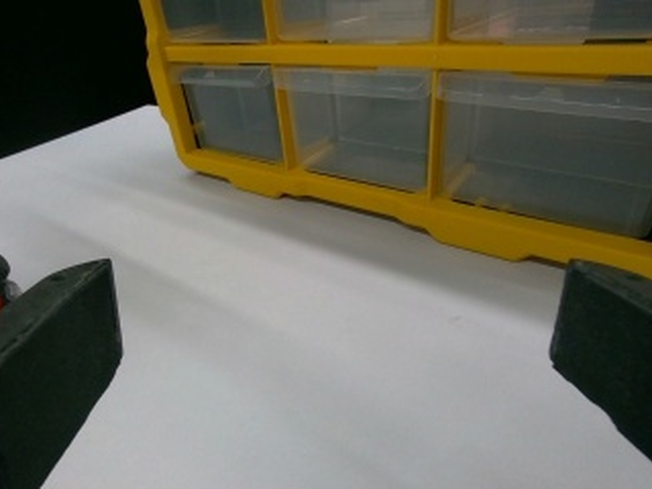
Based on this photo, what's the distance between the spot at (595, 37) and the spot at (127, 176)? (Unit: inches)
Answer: approximately 16.3 in
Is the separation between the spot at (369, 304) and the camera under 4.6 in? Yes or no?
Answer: no
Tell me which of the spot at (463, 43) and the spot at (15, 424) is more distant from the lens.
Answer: the spot at (463, 43)
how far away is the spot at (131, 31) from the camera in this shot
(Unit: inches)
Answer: approximately 39.9 in
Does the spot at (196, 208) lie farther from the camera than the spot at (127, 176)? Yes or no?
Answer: no
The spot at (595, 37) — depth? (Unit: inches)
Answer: approximately 8.1 in
